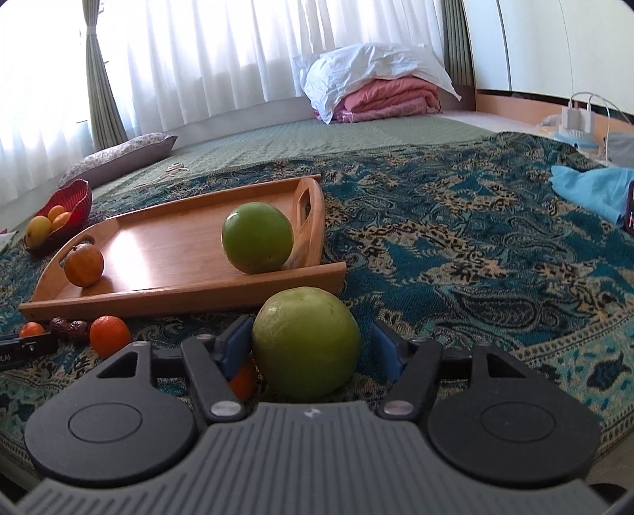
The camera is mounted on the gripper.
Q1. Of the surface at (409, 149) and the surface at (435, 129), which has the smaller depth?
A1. surface at (409, 149)

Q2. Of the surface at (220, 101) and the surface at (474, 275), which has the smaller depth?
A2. surface at (474, 275)

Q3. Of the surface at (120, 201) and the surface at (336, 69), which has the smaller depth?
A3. surface at (120, 201)

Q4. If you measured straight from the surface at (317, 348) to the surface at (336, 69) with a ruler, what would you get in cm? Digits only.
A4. 145.1

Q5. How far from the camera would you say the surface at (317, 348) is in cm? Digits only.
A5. 11.2

